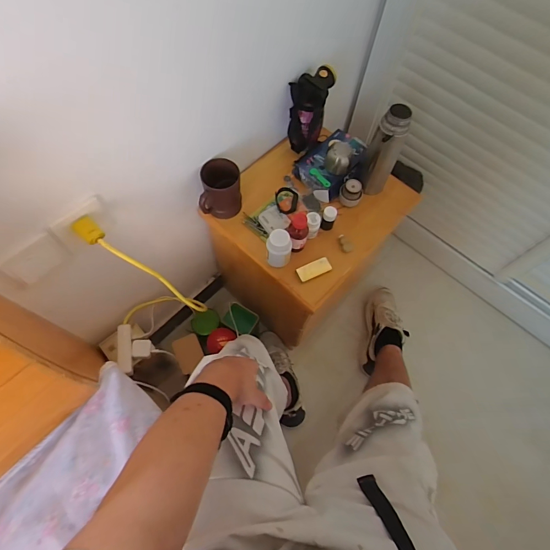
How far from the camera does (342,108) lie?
1.12m

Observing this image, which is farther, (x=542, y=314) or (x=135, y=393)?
(x=542, y=314)

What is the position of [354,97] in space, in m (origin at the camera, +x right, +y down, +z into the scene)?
(0.246, -0.549, 1.112)

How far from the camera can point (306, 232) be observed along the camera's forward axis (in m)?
0.76

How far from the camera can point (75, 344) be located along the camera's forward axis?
0.74m

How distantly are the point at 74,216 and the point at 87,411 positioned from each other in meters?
0.34

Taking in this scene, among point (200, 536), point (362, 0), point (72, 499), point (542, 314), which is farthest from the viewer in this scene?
point (542, 314)

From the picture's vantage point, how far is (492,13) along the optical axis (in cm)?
95.3

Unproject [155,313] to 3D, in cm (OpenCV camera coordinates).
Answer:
(-37.8, 12.1, 114.0)

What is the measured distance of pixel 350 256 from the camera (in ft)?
2.65

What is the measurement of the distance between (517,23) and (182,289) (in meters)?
1.18

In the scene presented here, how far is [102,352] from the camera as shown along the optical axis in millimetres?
881

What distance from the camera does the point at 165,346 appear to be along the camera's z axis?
1.20 meters

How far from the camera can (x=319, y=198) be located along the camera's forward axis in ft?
2.81

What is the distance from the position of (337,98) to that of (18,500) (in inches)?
47.34

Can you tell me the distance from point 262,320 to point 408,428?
1.857 feet

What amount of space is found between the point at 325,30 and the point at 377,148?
346mm

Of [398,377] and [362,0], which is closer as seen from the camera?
[362,0]

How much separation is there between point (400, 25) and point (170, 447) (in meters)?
1.10

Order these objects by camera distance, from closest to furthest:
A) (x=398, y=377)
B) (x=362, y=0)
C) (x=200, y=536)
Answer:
(x=200, y=536)
(x=362, y=0)
(x=398, y=377)

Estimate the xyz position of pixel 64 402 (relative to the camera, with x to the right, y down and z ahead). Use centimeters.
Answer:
(-33.8, 20.5, 57.8)

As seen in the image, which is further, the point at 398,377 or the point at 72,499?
the point at 398,377

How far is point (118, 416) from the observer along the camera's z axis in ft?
2.11
